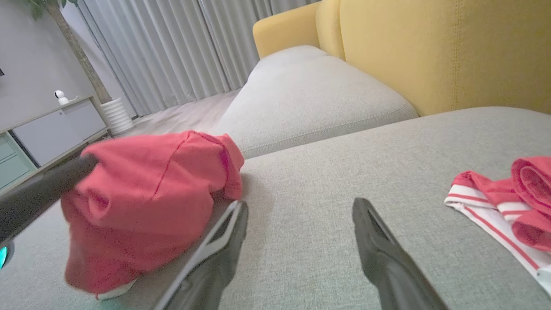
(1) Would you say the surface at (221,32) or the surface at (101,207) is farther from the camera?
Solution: The surface at (221,32).
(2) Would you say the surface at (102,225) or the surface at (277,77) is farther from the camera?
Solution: The surface at (277,77).
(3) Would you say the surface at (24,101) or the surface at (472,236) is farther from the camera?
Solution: The surface at (24,101).
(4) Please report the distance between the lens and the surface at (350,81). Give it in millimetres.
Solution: 779 millimetres.
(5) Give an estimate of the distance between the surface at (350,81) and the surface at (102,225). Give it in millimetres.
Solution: 740 millimetres.
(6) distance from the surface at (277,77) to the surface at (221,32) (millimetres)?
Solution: 2724 millimetres.
